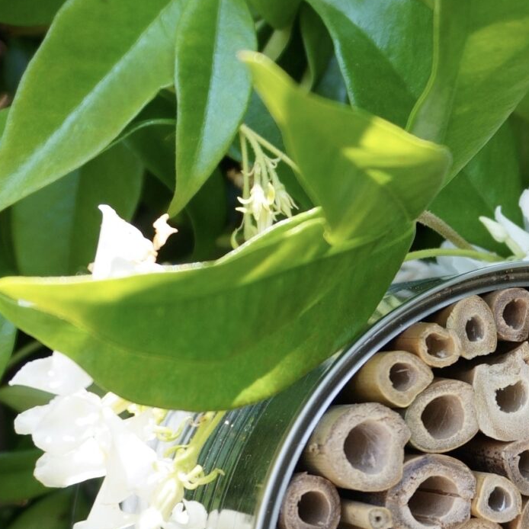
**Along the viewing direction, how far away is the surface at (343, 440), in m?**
0.278 m

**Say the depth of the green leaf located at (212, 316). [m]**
0.243 m

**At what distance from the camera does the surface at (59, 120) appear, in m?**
0.289 m

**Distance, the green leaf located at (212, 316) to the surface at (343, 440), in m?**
0.040 m

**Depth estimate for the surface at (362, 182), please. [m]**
0.241 m

